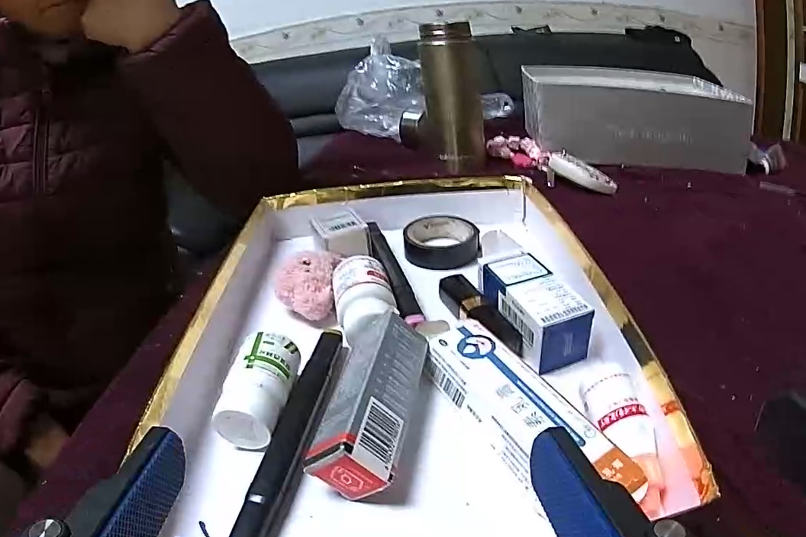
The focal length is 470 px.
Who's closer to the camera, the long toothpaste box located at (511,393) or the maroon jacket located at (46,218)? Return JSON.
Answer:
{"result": "long toothpaste box"}
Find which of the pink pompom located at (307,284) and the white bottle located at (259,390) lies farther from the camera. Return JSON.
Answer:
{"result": "pink pompom"}
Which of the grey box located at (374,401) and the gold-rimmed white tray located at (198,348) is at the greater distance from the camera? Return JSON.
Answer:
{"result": "gold-rimmed white tray"}
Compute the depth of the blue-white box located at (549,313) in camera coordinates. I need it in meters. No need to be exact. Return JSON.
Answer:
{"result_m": 0.22}
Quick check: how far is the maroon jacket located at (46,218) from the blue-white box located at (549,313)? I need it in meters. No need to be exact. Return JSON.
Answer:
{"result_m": 0.42}
